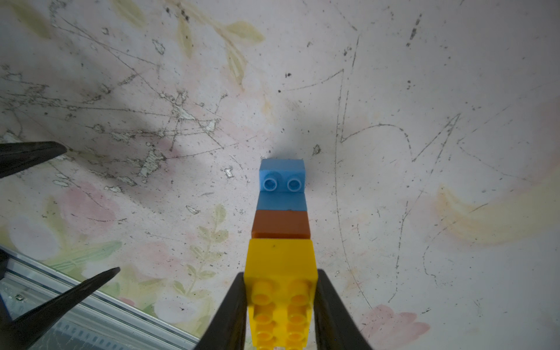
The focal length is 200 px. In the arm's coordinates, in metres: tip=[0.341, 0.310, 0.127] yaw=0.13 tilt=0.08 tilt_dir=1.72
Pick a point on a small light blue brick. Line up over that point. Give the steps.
Small light blue brick: at (281, 173)
Going straight down, the gripper lands at: (278, 283)
Gap right in the image: about 0.000 m
Gap up in the image: about 0.032 m
Image right, in the arm's axes = (cos(yaw), sin(yaw)) = (cos(0.13), sin(0.13)) = (0.992, 0.130)
Image up, in the arm's axes = (-sin(yaw), cos(yaw)) = (-0.130, 0.992)
Move = gap right * image right + gap up * image up = 0.000 * (0.992, 0.130) + 0.032 * (-0.130, 0.992) = (-0.004, 0.032) m
Target = tip + move = (0.341, 0.310) + (-0.004, 0.032) = (0.337, 0.342) m
Length of the move = sqrt((-0.004)^2 + 0.032^2) = 0.032 m
Already lined up (within 0.02 m)? 0.032 >= 0.02, so no
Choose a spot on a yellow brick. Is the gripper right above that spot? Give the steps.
Yellow brick: at (281, 267)
Going straight down, the gripper lands at: (278, 283)
Gap right in the image: about 0.001 m
Gap up in the image: about 0.013 m
Image right, in the arm's axes = (cos(yaw), sin(yaw)) = (cos(0.13), sin(0.13)) = (0.992, 0.130)
Image up, in the arm's axes = (-sin(yaw), cos(yaw)) = (-0.130, 0.992)
Move = gap right * image right + gap up * image up = 0.001 * (0.992, 0.130) + 0.013 * (-0.130, 0.992) = (-0.001, 0.013) m
Target = tip + move = (0.341, 0.310) + (-0.001, 0.013) = (0.340, 0.323) m
Length of the move = sqrt((-0.001)^2 + 0.013^2) = 0.013 m
Lined up (within 0.02 m)? 0.013 < 0.02, so yes
